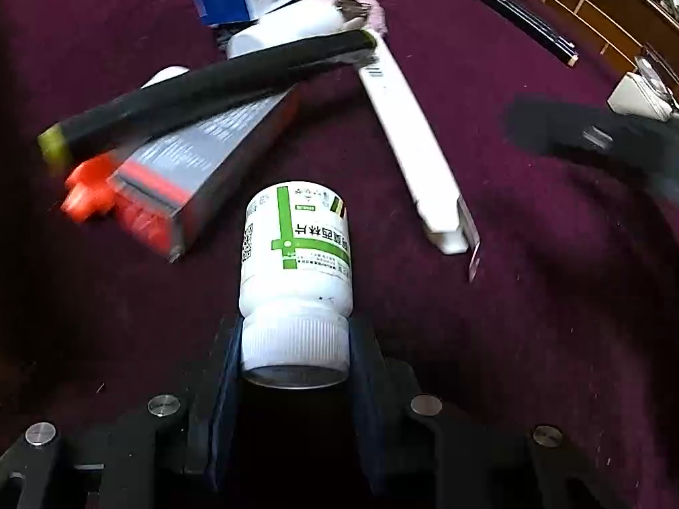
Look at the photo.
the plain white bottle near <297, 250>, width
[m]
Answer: 0.032 m.
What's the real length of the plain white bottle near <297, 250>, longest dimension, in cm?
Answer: 6.1 cm.
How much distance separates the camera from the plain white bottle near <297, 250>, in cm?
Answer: 11.5 cm.
